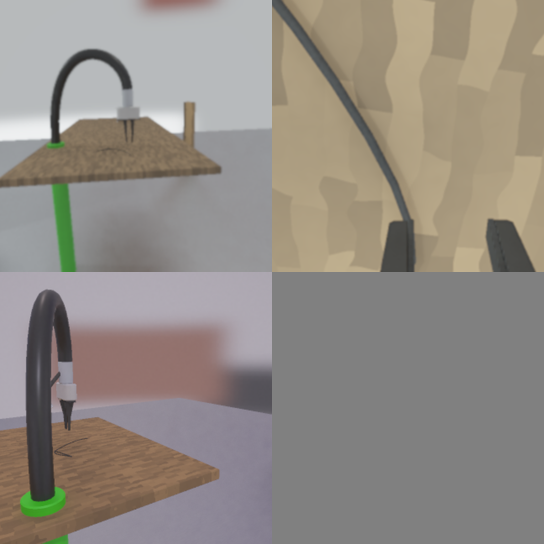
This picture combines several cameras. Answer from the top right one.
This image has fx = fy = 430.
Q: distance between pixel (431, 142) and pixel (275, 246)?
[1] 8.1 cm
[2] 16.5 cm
[1]

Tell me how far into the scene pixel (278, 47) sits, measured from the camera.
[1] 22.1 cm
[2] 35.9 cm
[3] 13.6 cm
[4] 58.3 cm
[3]

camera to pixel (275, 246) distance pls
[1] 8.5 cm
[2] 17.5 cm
[2]

